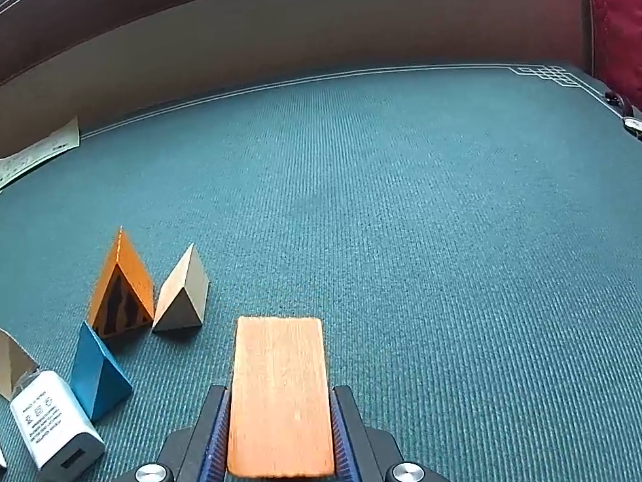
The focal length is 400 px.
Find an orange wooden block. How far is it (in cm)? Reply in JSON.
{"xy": [279, 391], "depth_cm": 11.0}
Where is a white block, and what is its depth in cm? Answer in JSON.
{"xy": [60, 439], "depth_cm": 13.4}
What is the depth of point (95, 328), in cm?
18.9
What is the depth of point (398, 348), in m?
0.159
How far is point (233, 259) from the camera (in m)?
0.218
